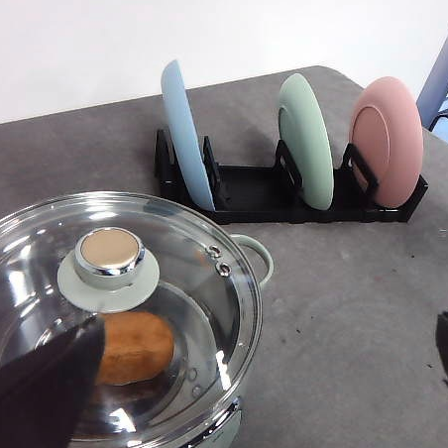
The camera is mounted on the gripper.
To reach the green plate at <305, 153>, which vertical direction in the picture must the orange-brown potato at <136, 347> travel?
up
Depth from the camera, the orange-brown potato at <136, 347> as reference: is the green plate at <305, 153> closer or farther?
farther
Relative to the pink plate at <388, 141>, is the green plate at <305, 153> on the left or the right in the image?
left
Given the green plate at <305, 153>, is the orange-brown potato at <136, 347> left or right of it in the image?
left
Relative to the photo, should the pink plate at <388, 141> be pushed down or up so it arrives at the orange-brown potato at <136, 347>?
down
is the orange-brown potato at <136, 347> closer to the camera than the pink plate at <388, 141> or farther? one word please
closer
